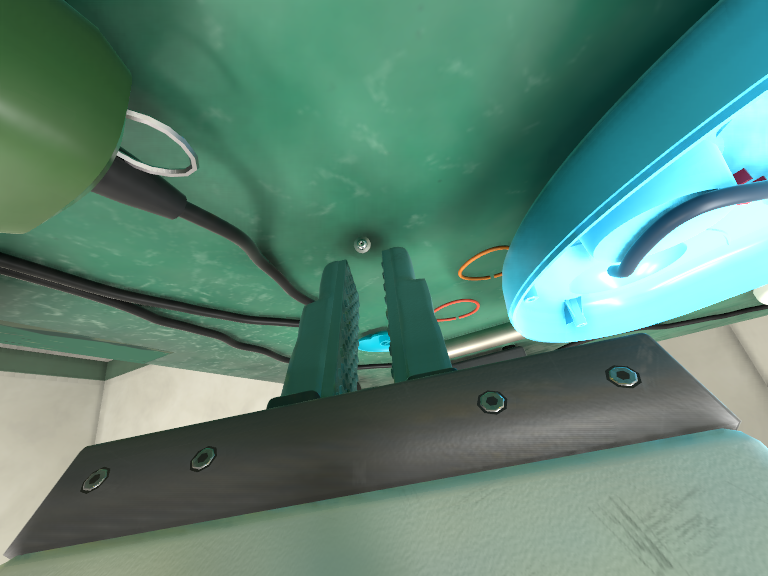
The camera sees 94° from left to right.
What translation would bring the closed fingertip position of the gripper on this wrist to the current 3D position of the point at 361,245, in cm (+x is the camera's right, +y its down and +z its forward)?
(-0.3, -1.2, -0.4)

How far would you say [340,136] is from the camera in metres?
0.103

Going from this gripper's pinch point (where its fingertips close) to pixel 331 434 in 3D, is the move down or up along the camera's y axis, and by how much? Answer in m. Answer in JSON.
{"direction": "down", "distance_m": 0.030}

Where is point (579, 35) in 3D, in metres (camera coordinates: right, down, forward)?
(0.048, -0.063, 0.088)

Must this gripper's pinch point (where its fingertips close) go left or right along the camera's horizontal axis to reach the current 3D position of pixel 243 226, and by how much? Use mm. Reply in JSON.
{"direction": "left", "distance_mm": 46}

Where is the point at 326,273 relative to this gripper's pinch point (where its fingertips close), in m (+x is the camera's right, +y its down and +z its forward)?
(-0.017, 0.000, -0.013)

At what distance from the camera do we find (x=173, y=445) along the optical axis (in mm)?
66

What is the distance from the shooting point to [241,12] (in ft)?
0.236

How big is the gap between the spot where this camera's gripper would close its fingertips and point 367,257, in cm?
1.7

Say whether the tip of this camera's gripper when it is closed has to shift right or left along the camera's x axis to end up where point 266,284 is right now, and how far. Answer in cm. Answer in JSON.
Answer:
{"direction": "left", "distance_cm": 5.1}

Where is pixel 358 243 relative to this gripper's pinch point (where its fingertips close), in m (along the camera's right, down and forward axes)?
(-0.005, -0.013, -0.004)

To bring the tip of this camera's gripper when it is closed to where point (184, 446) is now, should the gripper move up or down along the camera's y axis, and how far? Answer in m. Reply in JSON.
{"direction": "down", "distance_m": 0.035}

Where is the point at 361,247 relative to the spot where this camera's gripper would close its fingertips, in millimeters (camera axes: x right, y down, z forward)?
(-3, -11, -4)

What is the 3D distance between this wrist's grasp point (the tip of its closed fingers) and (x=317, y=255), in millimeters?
26

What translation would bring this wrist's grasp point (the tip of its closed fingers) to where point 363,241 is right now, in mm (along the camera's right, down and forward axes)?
(-3, -14, -4)

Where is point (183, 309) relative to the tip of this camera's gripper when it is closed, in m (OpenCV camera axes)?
(-0.092, 0.016, 0.021)

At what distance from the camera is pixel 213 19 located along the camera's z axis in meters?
0.072
